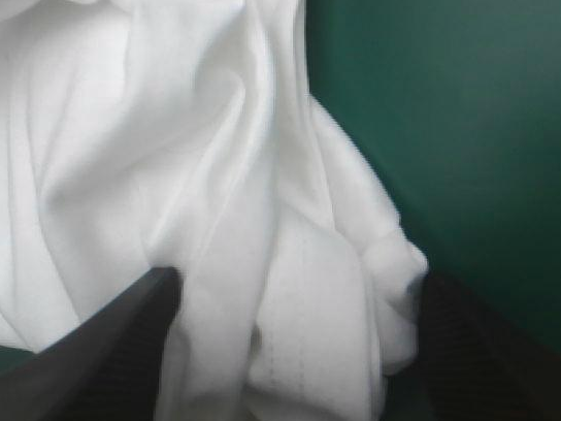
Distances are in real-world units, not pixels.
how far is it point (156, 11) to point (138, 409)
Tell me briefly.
Looks like 8.6 centimetres.

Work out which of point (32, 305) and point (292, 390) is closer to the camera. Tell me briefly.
Should be point (292, 390).

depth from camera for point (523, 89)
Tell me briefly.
Looks like 10.3 centimetres.

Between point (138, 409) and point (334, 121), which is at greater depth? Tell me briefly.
Looks like point (334, 121).

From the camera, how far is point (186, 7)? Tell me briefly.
Roughly 11.7 centimetres from the viewpoint.

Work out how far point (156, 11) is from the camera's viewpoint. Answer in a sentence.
Its depth is about 11.9 centimetres.

